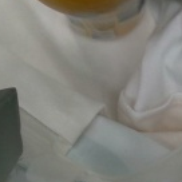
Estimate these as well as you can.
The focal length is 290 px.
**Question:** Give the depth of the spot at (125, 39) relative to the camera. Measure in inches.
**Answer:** about 9 in

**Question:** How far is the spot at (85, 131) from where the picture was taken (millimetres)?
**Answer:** about 174 mm

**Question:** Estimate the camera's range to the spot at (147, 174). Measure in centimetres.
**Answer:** about 15 cm

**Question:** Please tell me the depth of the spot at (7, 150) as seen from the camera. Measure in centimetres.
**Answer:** about 9 cm

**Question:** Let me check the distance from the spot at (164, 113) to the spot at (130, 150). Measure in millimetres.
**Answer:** about 34 mm

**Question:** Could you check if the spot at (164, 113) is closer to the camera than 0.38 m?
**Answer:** yes

